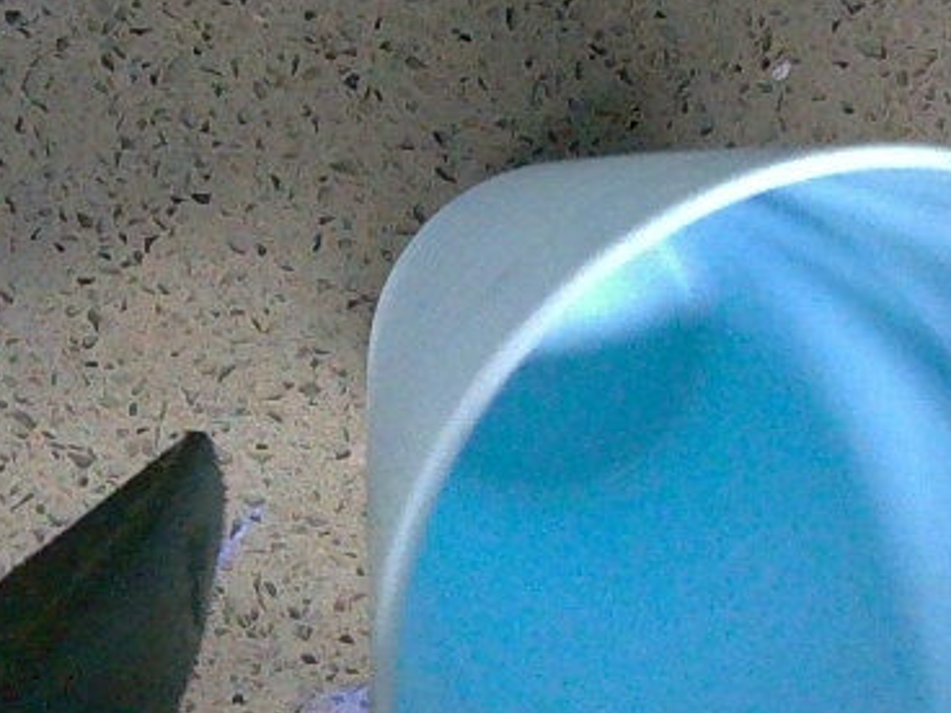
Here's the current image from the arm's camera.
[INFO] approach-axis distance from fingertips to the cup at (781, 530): 2.5 cm
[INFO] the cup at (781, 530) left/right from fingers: 2.6 cm to the right
